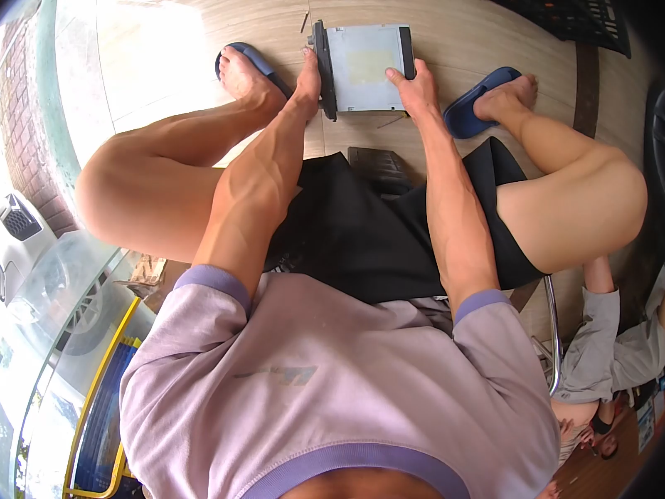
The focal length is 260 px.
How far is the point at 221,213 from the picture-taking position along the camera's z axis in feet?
0.761

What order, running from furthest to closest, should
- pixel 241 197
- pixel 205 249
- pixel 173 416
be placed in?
pixel 241 197
pixel 205 249
pixel 173 416

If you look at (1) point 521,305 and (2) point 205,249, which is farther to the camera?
(1) point 521,305

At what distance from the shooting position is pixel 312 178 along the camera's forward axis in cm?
36.4

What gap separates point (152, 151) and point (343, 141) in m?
0.454

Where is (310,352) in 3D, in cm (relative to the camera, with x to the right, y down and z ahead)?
(-1.8, 9.0, 21.1)

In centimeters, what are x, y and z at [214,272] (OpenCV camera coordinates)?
(-9.8, 1.9, 19.6)

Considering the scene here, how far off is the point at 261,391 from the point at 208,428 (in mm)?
53

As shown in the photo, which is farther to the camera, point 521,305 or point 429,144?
point 521,305

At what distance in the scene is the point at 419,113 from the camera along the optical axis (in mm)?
341

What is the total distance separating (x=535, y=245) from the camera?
24.4 cm

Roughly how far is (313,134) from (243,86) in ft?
0.699

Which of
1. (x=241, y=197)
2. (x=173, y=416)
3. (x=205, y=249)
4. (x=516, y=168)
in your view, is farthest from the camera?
(x=516, y=168)

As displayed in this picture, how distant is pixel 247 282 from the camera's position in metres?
0.219

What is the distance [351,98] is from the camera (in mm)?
423

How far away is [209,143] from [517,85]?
64.5 cm

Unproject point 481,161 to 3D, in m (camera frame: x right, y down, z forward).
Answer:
(0.251, -0.147, 0.355)

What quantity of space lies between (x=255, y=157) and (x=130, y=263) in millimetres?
1041

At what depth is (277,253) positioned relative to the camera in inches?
13.29

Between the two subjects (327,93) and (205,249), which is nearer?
(205,249)

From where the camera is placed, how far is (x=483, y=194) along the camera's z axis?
31.9 centimetres

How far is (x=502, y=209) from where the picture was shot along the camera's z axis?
290mm

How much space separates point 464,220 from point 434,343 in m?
0.160
